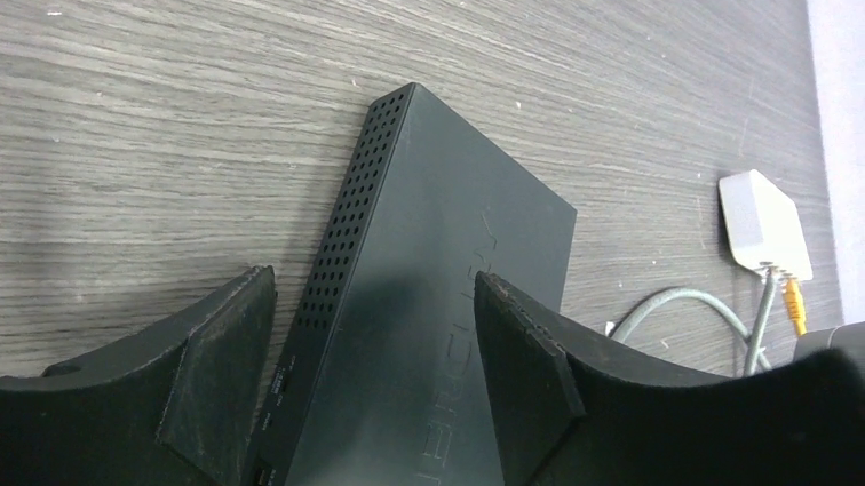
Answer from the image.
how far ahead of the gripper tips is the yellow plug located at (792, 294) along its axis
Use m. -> approx. 0.137 m
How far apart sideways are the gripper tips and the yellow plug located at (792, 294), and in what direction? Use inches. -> 13.7 in right
